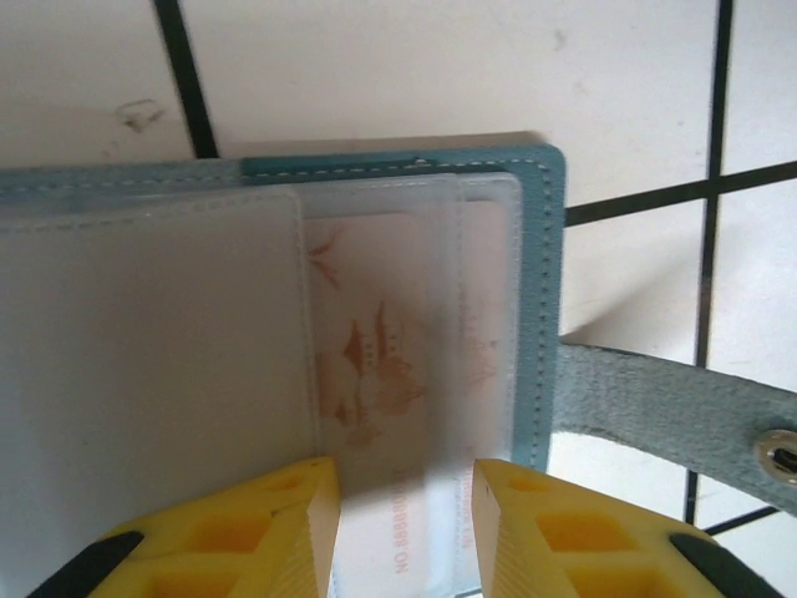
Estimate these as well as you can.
Query: Hey, how would you shift the white tiles at (411, 64) so it ends up where the card holder at (538, 313) is? Use the camera's left/right, up/down and forward/back. (Unit: inches) Count left and up and forward as positive.
Result: [-1.0, -1.7, 0.6]
Query: Moving the pale credit card at (375, 361) toward the card holder at (538, 313): is that a move to the left or to the right in this view?
Result: right
Query: In screen terms, is the pale credit card at (375, 361) up or down from the white tiles at (411, 64)?
Result: down
